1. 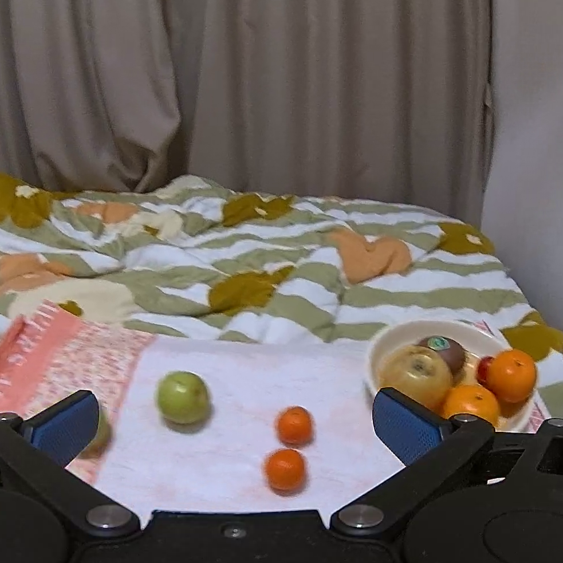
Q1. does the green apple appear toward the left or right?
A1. left

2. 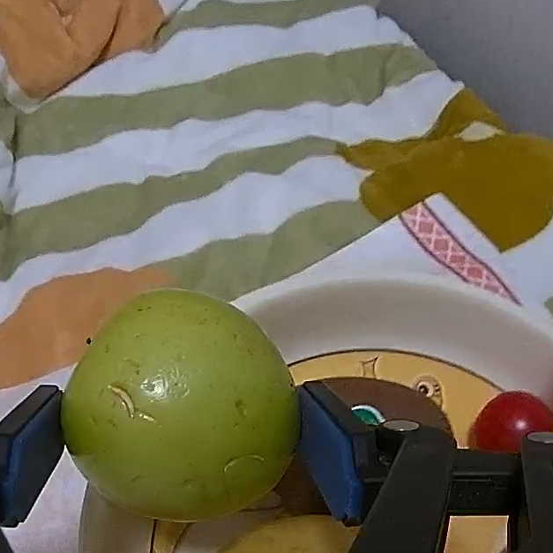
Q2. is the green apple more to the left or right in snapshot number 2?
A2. left

